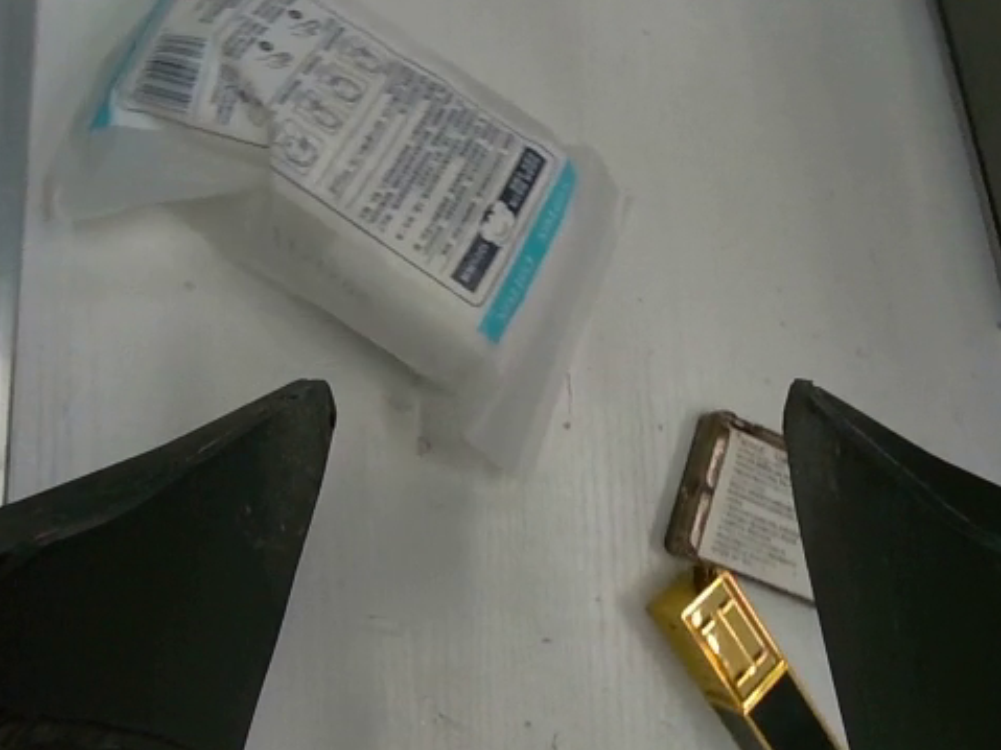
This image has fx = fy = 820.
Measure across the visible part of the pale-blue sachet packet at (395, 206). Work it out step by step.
Actual size ≈ 15.3 cm
Edges: (117, 48), (583, 314)
Size in the image = √((583 - 117)² + (314 - 48)²) = 537 px
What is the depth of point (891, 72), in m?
0.366
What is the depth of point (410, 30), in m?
0.271
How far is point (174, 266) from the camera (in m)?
0.227
